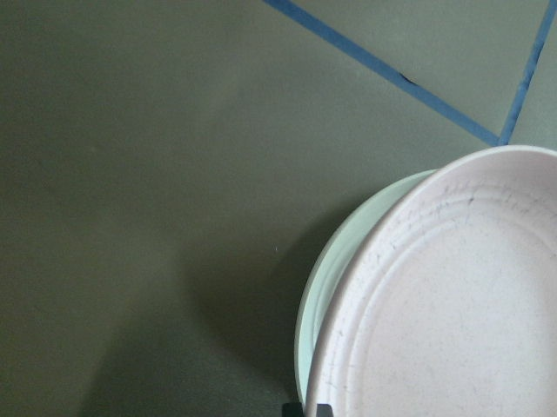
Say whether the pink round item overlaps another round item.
Yes, it does.

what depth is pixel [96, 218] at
About 22.8 cm.

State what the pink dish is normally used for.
It is normally used for holding or serving food.

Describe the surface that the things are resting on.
A dark grey surface with blue lines.

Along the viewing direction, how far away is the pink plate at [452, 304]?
The pink plate at [452, 304] sits about 20.2 cm away.

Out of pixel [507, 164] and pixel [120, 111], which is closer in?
I'd say pixel [507, 164].

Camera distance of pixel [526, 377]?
21.5 cm or so.

